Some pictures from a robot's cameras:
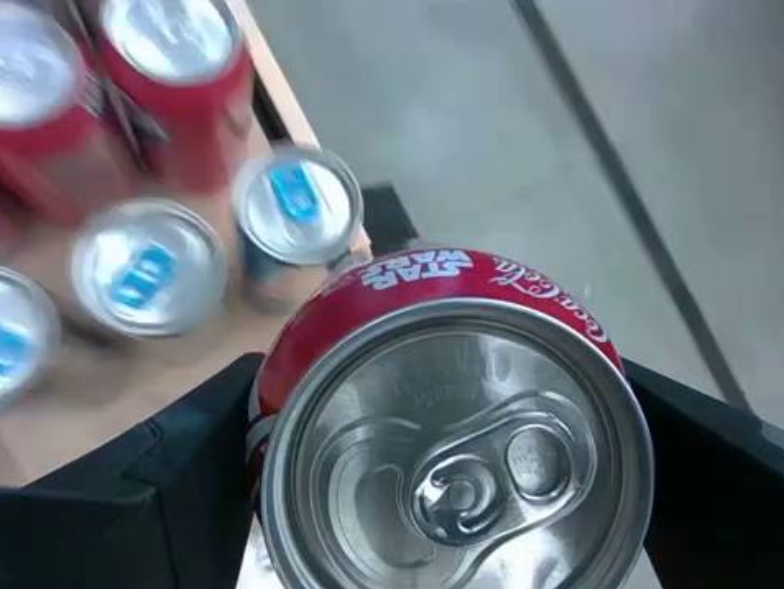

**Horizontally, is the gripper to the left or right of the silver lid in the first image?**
right

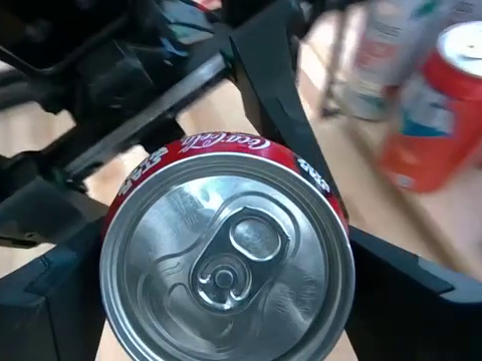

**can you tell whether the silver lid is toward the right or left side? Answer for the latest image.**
right

